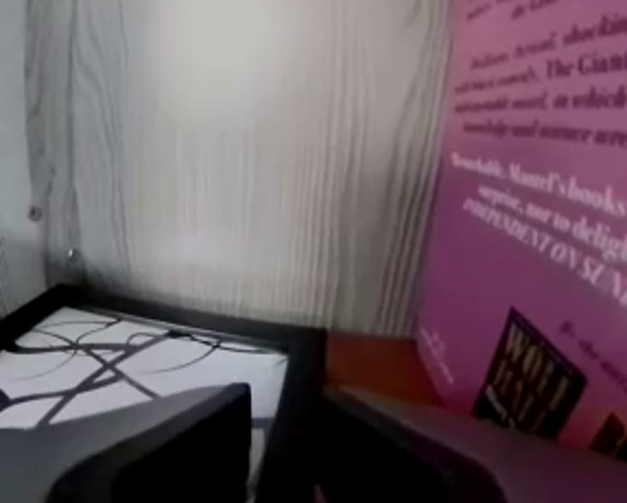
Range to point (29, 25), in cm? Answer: Around 10.3 centimetres
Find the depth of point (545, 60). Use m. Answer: Around 0.074 metres
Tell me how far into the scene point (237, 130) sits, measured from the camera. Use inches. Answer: Around 5.9 inches
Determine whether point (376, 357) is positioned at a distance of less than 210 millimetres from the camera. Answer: Yes
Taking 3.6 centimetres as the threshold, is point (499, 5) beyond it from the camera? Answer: Yes
